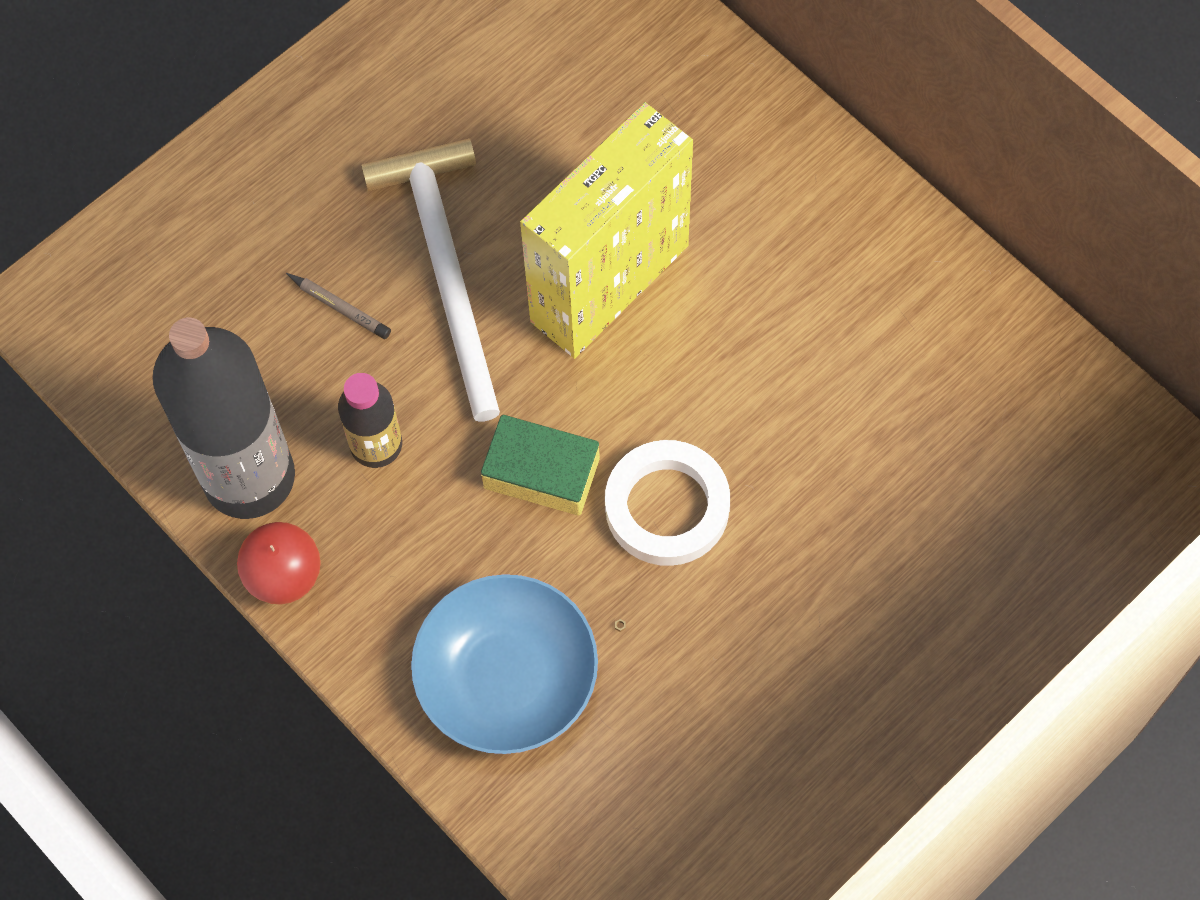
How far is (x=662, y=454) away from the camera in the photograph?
2.101 m

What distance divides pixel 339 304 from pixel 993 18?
0.674 meters

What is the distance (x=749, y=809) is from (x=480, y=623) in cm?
29.5

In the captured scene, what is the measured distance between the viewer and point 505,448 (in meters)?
2.088

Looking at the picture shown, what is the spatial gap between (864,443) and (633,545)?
245 mm

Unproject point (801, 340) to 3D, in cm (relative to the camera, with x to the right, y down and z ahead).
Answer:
(19.3, -10.5, 217.0)

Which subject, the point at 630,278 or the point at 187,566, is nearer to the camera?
the point at 630,278

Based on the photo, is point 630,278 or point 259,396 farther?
point 630,278

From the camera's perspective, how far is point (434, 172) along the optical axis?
222.9 cm

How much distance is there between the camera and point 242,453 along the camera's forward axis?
1973mm

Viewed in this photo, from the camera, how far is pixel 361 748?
2.888 meters

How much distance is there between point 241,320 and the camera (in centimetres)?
218.7

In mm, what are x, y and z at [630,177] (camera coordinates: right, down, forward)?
(27, -242, 2004)

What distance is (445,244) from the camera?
218.7 centimetres

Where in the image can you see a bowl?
(504,664)

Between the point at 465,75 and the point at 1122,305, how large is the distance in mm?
692

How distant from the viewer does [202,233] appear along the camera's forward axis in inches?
87.53

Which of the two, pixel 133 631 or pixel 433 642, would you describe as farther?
pixel 133 631
